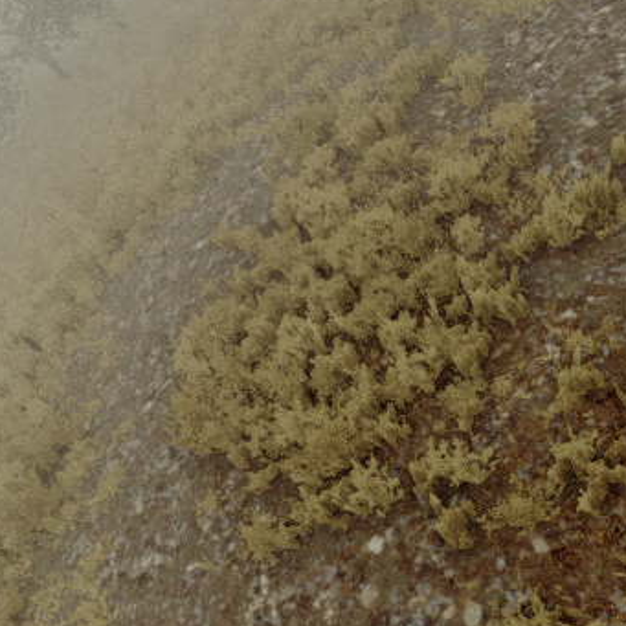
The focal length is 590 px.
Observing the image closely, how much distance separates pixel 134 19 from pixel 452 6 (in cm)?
1583

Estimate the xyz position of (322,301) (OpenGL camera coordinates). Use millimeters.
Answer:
(119, 82, -6896)

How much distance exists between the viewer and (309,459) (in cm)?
530

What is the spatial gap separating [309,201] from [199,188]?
13.3ft

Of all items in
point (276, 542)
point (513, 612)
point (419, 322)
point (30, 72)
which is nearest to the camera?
point (513, 612)

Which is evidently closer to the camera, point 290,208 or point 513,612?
point 513,612

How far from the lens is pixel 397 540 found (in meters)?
4.94

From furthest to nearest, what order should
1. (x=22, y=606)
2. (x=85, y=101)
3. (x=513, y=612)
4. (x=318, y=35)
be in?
(x=85, y=101) > (x=318, y=35) > (x=22, y=606) > (x=513, y=612)

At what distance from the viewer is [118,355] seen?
10.0 meters

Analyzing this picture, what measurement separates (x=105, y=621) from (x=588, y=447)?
5.47 meters

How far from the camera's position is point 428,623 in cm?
431

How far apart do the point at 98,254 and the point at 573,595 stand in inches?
446

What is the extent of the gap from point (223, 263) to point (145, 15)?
17344mm

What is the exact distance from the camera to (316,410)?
5.97 m

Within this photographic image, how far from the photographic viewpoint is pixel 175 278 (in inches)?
415

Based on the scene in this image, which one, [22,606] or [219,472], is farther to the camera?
[22,606]

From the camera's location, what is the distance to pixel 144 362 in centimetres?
939

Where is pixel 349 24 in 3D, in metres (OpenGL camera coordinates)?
(0.77, 5.55, -12.78)

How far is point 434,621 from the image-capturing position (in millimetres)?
4295

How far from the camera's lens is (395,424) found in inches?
216

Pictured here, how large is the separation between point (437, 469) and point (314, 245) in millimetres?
4224

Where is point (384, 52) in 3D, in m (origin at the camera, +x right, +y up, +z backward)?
(1.26, 4.32, -10.88)

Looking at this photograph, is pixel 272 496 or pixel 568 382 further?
pixel 272 496
